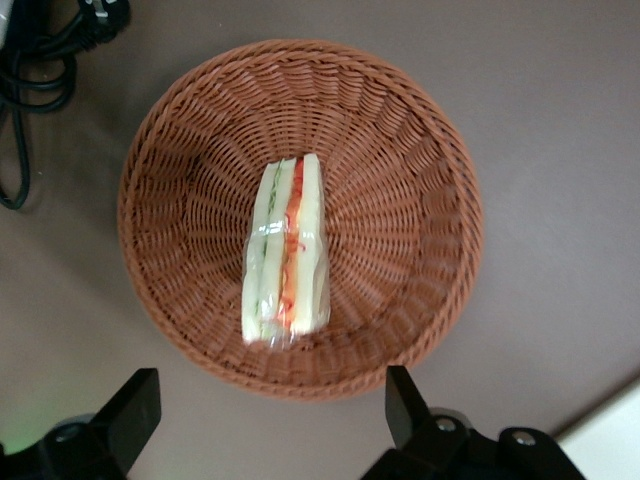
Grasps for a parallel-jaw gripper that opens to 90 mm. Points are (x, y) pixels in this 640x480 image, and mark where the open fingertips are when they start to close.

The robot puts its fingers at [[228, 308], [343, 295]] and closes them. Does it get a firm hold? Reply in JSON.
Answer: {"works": true}

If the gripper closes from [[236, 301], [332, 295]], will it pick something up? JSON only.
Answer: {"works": true}

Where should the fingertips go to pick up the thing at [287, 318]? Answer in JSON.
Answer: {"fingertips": [[235, 280], [329, 271]]}

